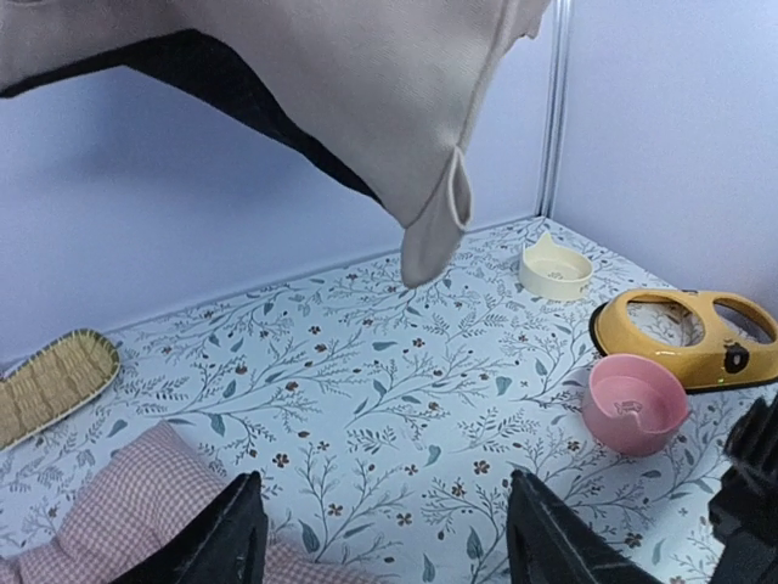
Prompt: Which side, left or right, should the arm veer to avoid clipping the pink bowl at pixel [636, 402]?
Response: Left

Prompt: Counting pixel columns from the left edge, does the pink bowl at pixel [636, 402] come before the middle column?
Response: No

